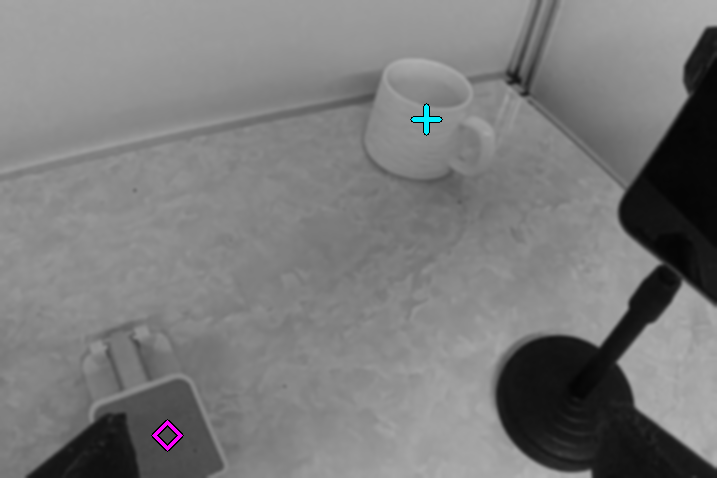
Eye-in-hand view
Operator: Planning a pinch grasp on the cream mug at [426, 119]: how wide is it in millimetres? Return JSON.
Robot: {"result_mm": 124}
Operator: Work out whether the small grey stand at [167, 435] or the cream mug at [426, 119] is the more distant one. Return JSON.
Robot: {"result": "cream mug"}
